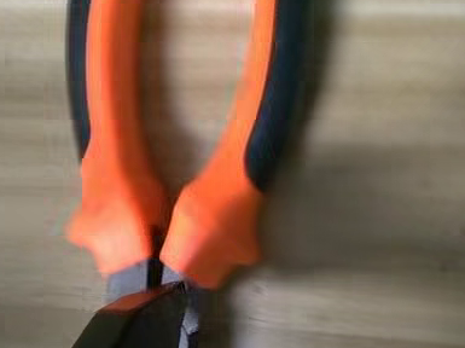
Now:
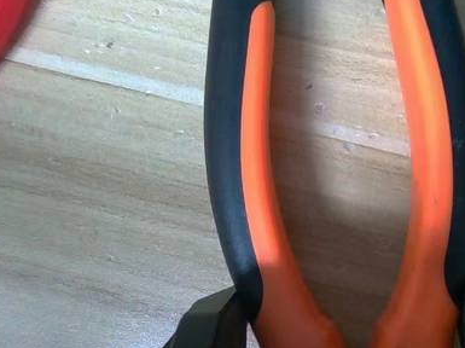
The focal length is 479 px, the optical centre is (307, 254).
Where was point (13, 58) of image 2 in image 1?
out of view
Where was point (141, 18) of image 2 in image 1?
out of view
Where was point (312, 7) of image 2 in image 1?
out of view
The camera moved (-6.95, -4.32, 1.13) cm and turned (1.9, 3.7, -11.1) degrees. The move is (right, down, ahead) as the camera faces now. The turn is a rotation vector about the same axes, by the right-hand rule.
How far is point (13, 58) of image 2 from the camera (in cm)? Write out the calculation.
In image 1: out of view, so can't triangulate
Depth by eye ~ 11.1 cm
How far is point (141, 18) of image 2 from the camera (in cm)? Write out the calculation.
In image 1: out of view, so can't triangulate
Depth by eye ~ 11.0 cm
